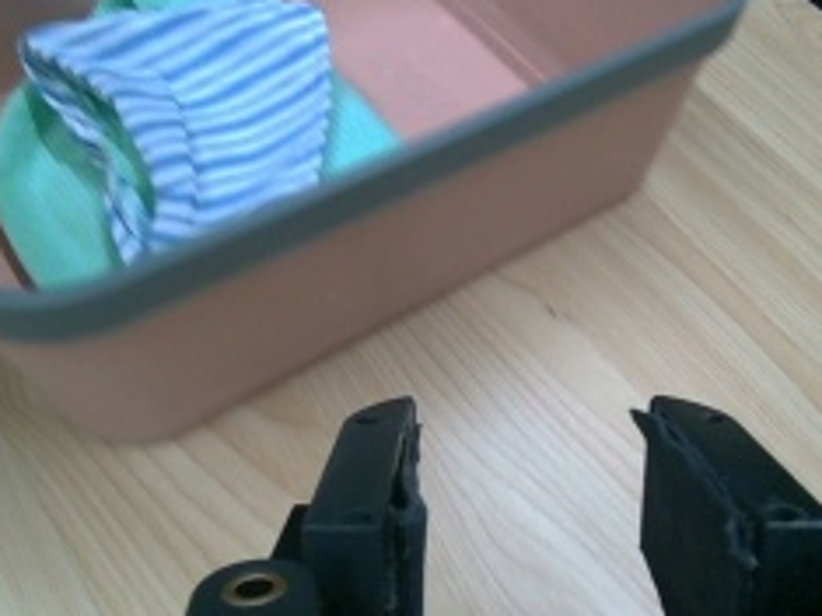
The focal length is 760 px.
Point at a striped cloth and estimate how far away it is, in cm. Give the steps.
Position in the image: (187, 89)
Endpoints: (84, 146), (328, 41)
Size in the image = √((328 - 84)² + (146 - 41)²) = 266 px
Physical size ≈ 9.5 cm
Depth = focal length × physical size / size in the image = 760 × 9.5 / 266 = 27.1 cm
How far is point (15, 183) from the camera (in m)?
0.274
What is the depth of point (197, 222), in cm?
24.9
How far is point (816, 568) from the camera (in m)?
0.070
